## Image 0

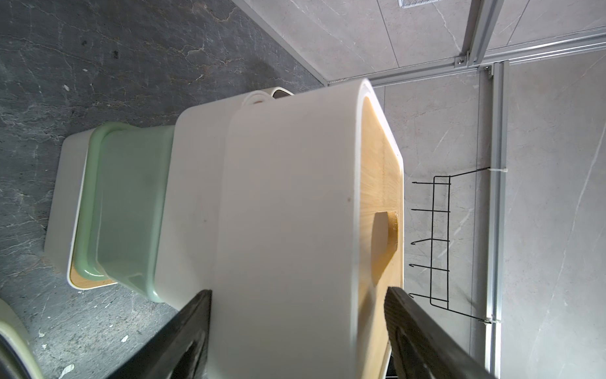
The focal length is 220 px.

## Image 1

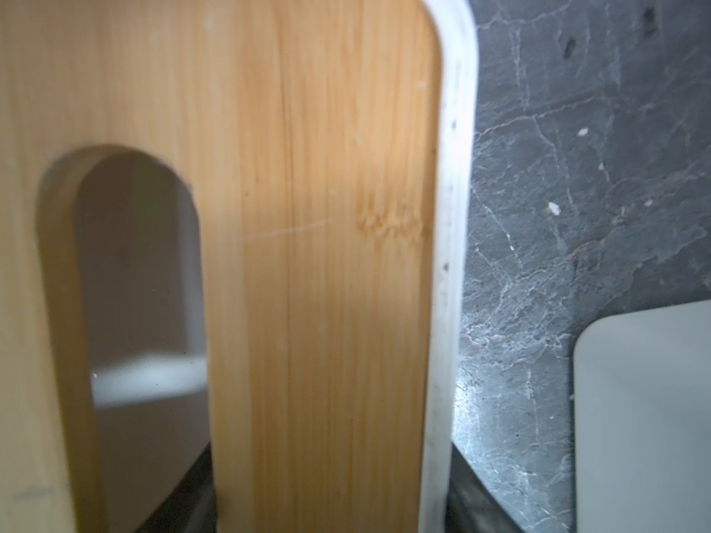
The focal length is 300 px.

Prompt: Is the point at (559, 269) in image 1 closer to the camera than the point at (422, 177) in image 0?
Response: yes

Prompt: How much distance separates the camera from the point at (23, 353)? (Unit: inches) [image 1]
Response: 2.3 inches

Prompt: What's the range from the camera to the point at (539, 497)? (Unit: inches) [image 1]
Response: 5.6 inches

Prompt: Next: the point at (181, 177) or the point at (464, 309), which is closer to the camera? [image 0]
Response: the point at (181, 177)

